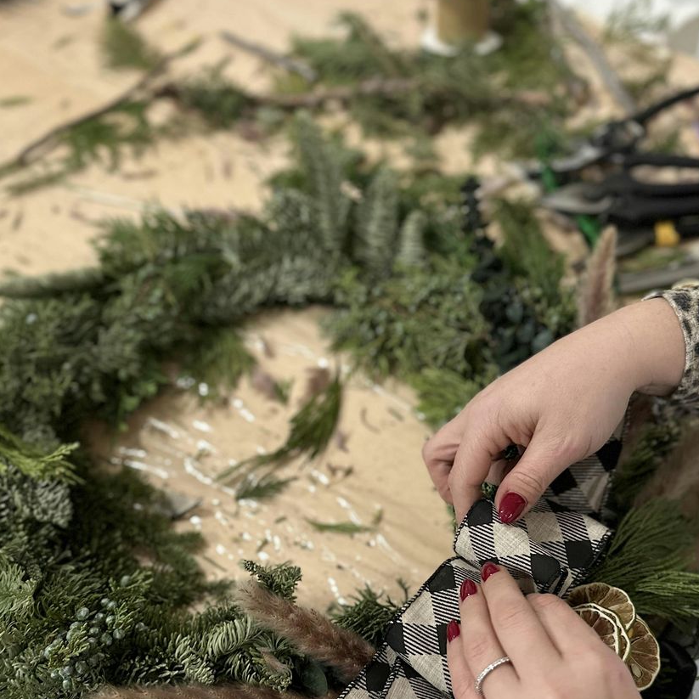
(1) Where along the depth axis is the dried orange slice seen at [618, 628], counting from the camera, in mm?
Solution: Close to 577mm.
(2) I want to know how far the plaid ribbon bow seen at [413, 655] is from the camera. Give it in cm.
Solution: 59.8cm, roughly.
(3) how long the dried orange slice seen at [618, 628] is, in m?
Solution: 0.056m.
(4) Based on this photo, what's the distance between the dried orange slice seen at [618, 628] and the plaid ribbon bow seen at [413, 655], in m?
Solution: Roughly 0.102m in a straight line.
